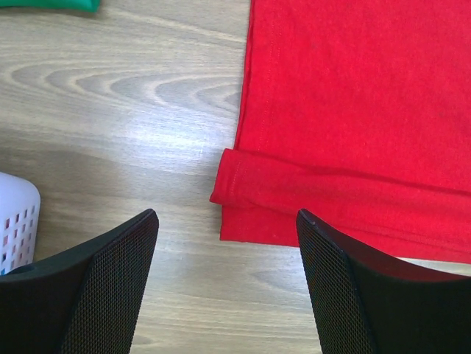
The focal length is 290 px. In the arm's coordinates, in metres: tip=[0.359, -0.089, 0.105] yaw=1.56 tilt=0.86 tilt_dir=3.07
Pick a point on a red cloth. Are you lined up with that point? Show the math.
Red cloth: at (354, 132)
Going straight down, the gripper lands at: (223, 196)
Gap right in the picture ~ 0.112 m
Gap up in the picture ~ 0.052 m
Picture right, in the arm's axes = (cos(yaw), sin(yaw)) = (cos(1.56), sin(1.56)) = (0.011, 1.000)
Picture up, in the arm's axes = (-sin(yaw), cos(yaw)) = (-1.000, 0.011)
Move = gap right * picture right + gap up * picture up = 0.112 * (0.011, 1.000) + 0.052 * (-1.000, 0.011) = (-0.051, 0.113) m
Goal = tip + move = (0.359, -0.089) + (-0.051, 0.113) = (0.308, 0.024) m
Distance to move = sqrt((-0.051)**2 + 0.113**2) = 0.124 m
Lined up (within 0.02 m)? 0.124 >= 0.02, so no
